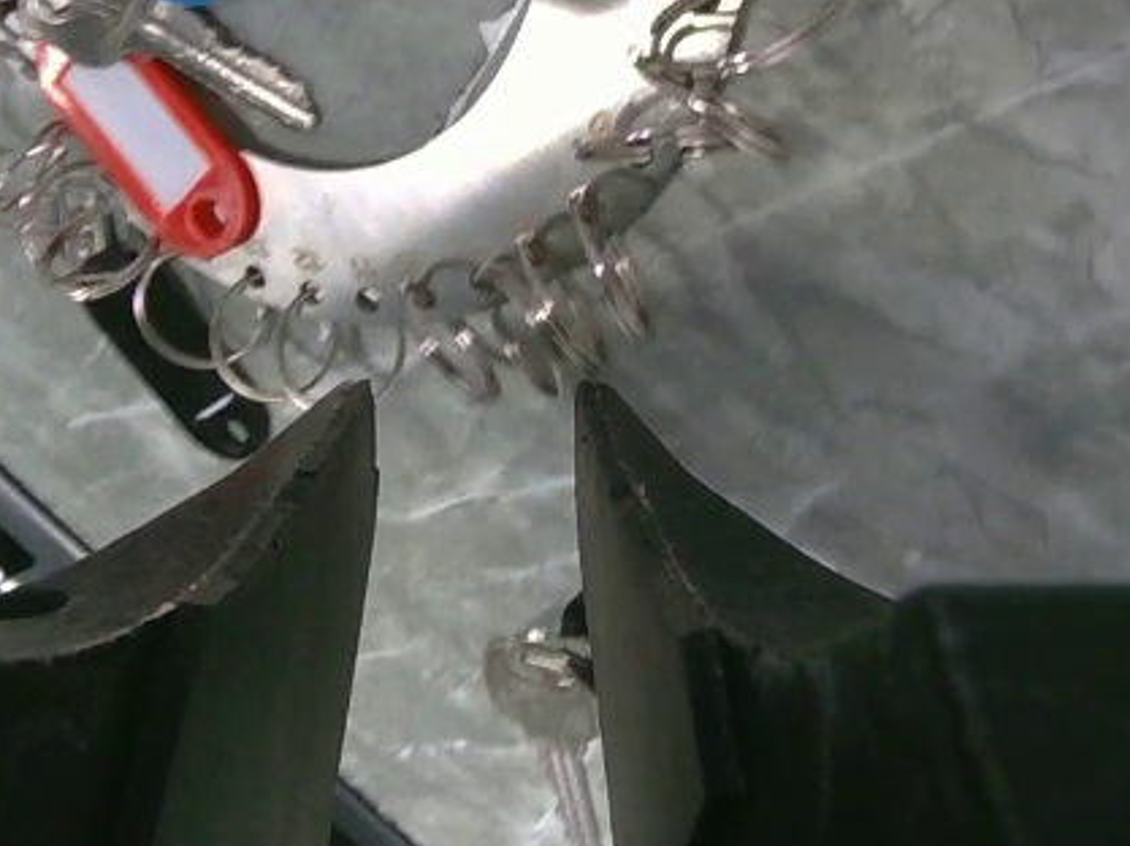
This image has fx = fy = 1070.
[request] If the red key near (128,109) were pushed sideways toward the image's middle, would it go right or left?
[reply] right
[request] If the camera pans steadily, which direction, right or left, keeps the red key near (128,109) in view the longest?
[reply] left
